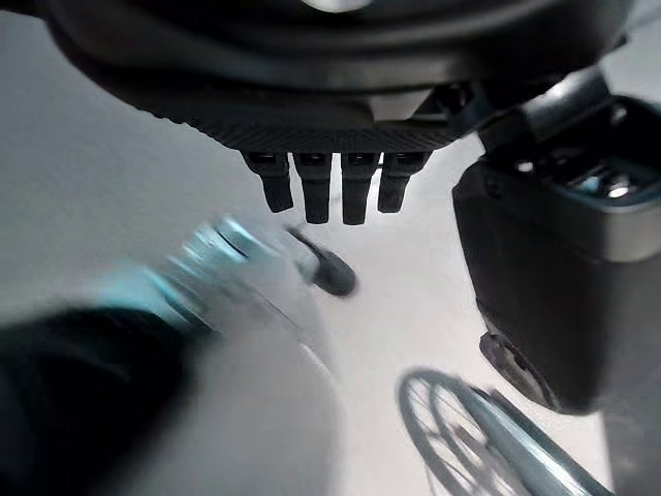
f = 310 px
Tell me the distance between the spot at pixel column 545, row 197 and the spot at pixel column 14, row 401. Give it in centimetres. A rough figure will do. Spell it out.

Thirteen centimetres.

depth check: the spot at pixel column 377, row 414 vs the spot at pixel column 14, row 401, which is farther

The spot at pixel column 377, row 414.

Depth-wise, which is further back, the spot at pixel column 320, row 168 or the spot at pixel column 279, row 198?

The spot at pixel column 279, row 198.

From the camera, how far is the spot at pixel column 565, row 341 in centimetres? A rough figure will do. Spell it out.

Six centimetres.

